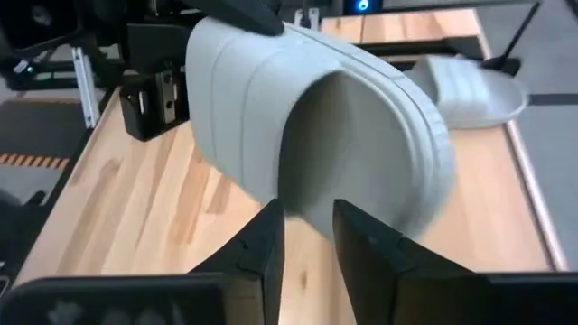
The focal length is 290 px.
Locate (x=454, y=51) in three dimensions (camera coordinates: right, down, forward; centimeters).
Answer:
(30.4, -19.9, 53.1)

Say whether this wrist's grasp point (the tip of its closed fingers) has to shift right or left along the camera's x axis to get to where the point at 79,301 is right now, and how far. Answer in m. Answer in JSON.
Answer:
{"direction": "left", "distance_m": 0.035}

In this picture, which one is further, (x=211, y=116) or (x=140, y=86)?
(x=140, y=86)

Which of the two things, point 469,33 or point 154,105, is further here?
point 469,33

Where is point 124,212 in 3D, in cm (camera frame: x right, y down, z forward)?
(-27.1, 8.7, 48.3)

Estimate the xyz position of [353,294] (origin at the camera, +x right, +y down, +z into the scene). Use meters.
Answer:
(0.019, 0.039, 0.084)

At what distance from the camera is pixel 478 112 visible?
383 millimetres

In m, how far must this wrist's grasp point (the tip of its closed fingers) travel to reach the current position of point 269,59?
0.065

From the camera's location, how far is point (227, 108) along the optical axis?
140 millimetres

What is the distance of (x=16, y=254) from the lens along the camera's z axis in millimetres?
465

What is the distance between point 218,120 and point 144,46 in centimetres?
5.4

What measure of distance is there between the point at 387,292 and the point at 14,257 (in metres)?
0.617

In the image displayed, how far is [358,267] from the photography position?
0.256 ft

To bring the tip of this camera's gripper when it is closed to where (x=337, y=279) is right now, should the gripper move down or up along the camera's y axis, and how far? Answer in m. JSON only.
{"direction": "down", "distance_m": 0.138}

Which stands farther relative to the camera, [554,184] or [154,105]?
[554,184]

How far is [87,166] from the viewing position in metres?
0.544

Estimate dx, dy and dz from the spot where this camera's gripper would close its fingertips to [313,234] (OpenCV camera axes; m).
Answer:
(0.027, 0.087, 0.312)

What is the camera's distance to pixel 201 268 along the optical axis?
0.062 meters

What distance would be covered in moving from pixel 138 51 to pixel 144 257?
37.8 centimetres

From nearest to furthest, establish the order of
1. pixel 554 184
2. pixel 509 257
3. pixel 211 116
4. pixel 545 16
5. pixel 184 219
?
pixel 211 116 → pixel 509 257 → pixel 184 219 → pixel 554 184 → pixel 545 16

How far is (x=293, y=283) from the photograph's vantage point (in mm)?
390

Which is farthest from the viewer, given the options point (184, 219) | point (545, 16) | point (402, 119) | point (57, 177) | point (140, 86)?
point (545, 16)

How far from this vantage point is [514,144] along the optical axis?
0.393m

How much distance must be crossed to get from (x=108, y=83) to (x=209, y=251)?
459 millimetres

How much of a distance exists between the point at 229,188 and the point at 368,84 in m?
0.395

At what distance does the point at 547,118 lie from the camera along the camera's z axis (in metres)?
1.427

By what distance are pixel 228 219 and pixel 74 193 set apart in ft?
0.973
